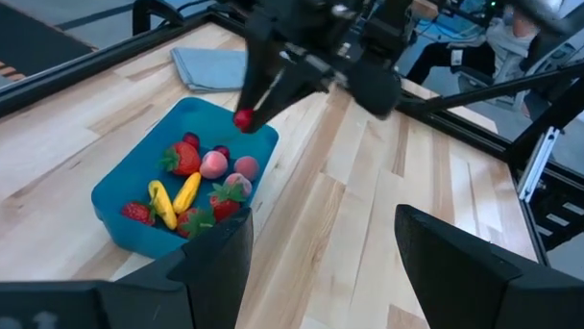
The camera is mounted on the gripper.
* **depth at the point at column 331, row 245:** 37.6 cm
* **depth at the point at column 393, row 126:** 62.0 cm
* **viewer distance to the point at column 563, row 139:** 311.4 cm
* **farther of the point at column 571, row 252 and the point at column 320, row 282:** the point at column 571, row 252
* **spatial distance the point at column 478, row 98 to the point at column 320, row 282:** 50.7 cm
* **farther from lens, the point at column 478, row 98 or the point at column 123, row 271:** the point at column 478, row 98
* **Distance (the point at column 393, row 126, the point at column 123, row 271):** 52.1 cm
